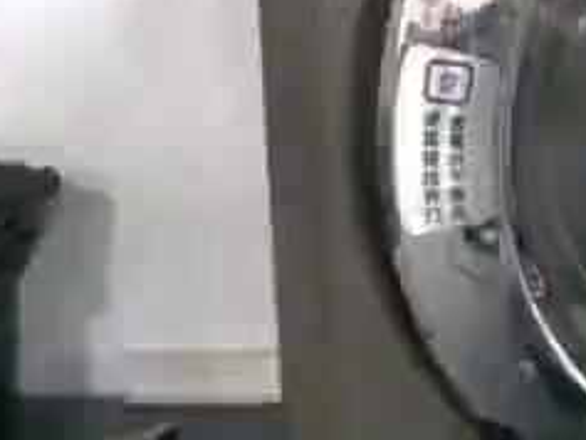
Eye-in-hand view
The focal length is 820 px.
**Question:** Can you see whether the surface at (480,191) or the surface at (77,438) is farther from the camera?
**Answer:** the surface at (77,438)

**Question:** Which has the larger distance to the camera, the surface at (537,300) or the surface at (137,77)?
**Answer:** the surface at (137,77)

**Question:** Give an estimate of the distance between the surface at (77,438) and the surface at (137,236). Answer in m. Roughly is fine.
**Answer:** 0.3m

**Question:** Estimate depth: the surface at (55,90). Answer in m. Roughly is fine.
**Answer:** 1.3m

**Question:** Please determine how far apart the surface at (55,90) and the surface at (537,300) are. Answer in m. Roughly is fine.
**Answer:** 1.0m

**Question:** Find the distance between the surface at (463,186) and the camera. Answer in m. Roughly is fine.
**Answer:** 0.4m

**Question:** From this vantage point, how far off is the surface at (137,236) in m? Roughly is fine.
**Answer:** 1.3m

